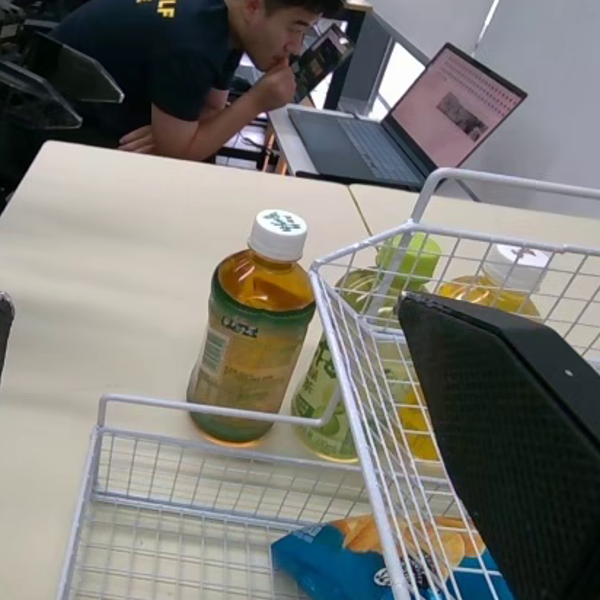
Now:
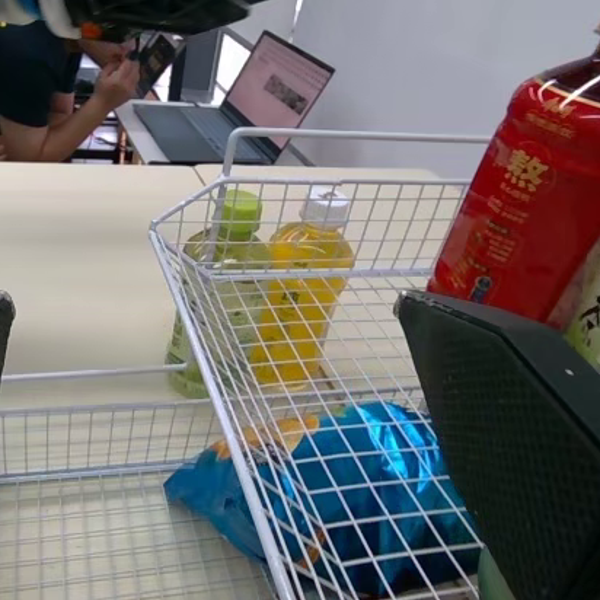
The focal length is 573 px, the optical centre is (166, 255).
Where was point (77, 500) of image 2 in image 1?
[176, 539]
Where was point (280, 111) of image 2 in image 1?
[451, 134]
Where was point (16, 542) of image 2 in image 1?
[106, 571]
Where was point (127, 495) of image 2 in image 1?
[229, 547]
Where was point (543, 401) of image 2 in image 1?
on the gripper
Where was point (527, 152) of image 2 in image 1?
out of view
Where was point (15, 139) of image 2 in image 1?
[164, 130]
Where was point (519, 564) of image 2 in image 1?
on the gripper
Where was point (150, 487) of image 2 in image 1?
[256, 544]
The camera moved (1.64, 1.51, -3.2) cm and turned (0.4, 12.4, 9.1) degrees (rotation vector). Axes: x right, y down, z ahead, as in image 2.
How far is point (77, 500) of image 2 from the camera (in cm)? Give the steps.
Same point in image 1: (176, 539)
Lens distortion: small
With the camera's turn undone = (176, 539) rotated by (-0.4, -12.4, -9.1) degrees = (97, 552)
Parallax in y = 552 - 500 = 52 px
Pixels from centre = 552 - 255 = 297 px
Depth = (focal length * move down - pixels from centre * move ahead) / parallax = (573 * 1.51 - 297 * (-3.2)) / 52 = (865.23 - (-950.4)) / 52 = 1815.63 / 52 = 34.9 cm
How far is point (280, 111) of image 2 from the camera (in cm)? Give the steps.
Same point in image 1: (451, 134)
Lens distortion: small
With the camera's turn undone = (451, 134) rotated by (-0.4, -12.4, -9.1) degrees = (289, 116)
Parallax in x = 289 - 280 = 9 px, too small to triangulate
Depth by eye ~ 121.7 cm
